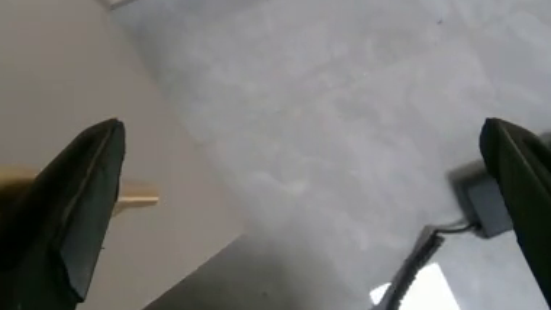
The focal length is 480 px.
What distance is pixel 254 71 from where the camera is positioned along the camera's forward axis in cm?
75.0

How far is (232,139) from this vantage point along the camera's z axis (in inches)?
28.99

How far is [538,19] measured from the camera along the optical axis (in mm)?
773

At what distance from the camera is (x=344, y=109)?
2.408 ft

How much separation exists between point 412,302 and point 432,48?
392mm

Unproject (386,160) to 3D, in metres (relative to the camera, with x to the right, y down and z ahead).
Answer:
(0.169, 0.007, 0.730)

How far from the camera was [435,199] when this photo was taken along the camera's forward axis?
0.723 meters

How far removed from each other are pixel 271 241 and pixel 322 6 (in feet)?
1.256

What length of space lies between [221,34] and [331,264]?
0.396 metres

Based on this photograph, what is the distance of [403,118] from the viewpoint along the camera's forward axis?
2.429 ft

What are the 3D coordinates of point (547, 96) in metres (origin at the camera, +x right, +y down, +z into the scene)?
(0.434, -0.094, 0.758)

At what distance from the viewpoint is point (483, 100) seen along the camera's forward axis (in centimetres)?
73.9

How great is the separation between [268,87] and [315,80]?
0.074 metres

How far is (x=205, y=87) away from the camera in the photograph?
751 mm

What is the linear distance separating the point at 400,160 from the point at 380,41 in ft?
0.638

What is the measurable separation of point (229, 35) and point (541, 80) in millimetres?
505

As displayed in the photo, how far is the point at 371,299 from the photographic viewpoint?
0.720 metres

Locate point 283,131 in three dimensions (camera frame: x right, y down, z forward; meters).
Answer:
(0.012, -0.037, 0.735)
